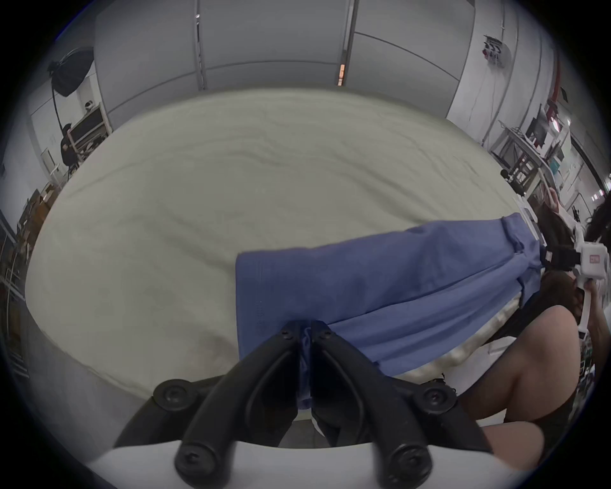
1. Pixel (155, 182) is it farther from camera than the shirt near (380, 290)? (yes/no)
yes
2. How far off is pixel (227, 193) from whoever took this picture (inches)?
The estimated depth of pixel (227, 193) from the camera is 7.4 inches.
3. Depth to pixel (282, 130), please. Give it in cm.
The range from the camera to pixel (282, 130) is 28.2 centimeters.
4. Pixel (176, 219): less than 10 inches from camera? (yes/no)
yes
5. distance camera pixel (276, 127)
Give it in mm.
Along the camera's viewing axis, pixel (276, 127) is 287 millimeters out.
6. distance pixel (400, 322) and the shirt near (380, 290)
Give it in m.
Straight-line distance, pixel (400, 322) to the shirt near (380, 290): 0.034 meters.
